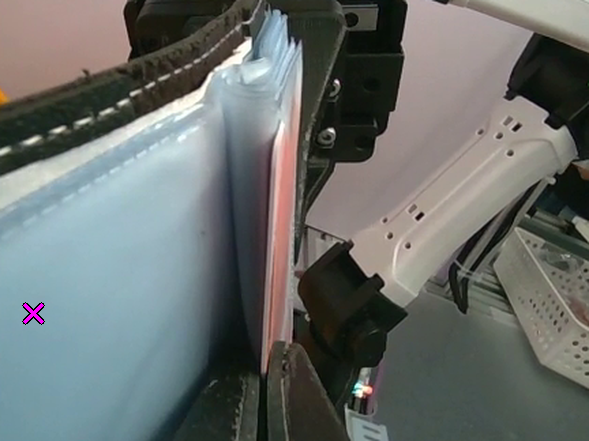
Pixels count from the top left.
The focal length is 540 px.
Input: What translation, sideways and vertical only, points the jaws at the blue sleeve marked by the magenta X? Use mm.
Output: 22 mm to the left and 38 mm up
